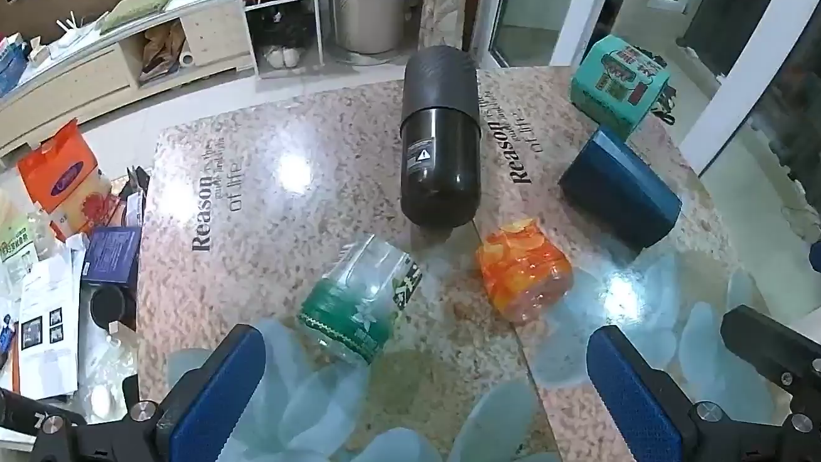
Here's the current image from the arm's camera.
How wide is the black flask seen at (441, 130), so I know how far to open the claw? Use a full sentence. Width-wise, the black flask seen at (441, 130) comes in at 0.067 m.
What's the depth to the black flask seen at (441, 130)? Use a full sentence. From where the picture was taken, the black flask seen at (441, 130) is about 0.312 m away.
